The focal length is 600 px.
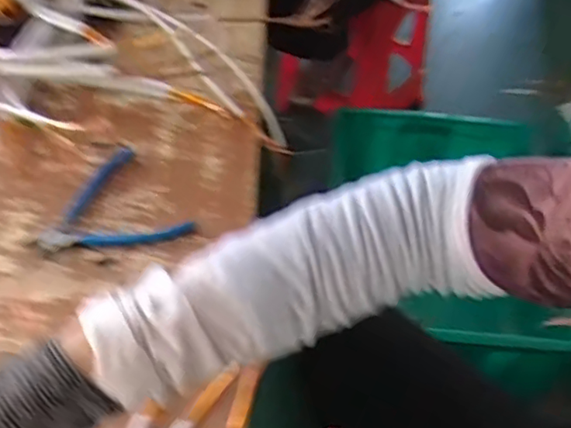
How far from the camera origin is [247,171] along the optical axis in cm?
62.1

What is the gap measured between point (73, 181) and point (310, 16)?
0.36 m

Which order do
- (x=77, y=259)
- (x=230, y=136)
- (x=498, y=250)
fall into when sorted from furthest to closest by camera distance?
(x=230, y=136), (x=77, y=259), (x=498, y=250)

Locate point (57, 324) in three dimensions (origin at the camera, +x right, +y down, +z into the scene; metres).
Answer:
(-0.192, 0.094, 0.519)

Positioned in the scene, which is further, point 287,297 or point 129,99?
point 129,99

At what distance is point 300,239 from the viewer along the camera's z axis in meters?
0.33

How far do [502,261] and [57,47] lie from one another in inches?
22.69

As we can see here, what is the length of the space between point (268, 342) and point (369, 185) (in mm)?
110

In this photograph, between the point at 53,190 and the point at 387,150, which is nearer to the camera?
the point at 53,190

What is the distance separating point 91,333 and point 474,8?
7.246ft

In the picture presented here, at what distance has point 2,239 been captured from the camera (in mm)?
570

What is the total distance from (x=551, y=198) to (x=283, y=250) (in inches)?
5.57

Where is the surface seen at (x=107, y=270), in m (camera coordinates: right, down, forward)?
(-0.158, 0.051, 0.544)

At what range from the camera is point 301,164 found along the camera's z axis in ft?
5.15

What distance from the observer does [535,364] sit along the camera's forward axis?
929 millimetres

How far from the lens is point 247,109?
0.68 metres

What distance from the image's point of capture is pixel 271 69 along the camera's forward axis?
5.076 feet

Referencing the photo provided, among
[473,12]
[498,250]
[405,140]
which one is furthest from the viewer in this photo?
[473,12]

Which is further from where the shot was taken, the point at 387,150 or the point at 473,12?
the point at 473,12

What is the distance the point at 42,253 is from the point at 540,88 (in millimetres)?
1059

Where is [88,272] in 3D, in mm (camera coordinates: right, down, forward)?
(-175, 52, 543)

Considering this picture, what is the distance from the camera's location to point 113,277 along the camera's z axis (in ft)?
1.77

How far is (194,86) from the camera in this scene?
0.71m
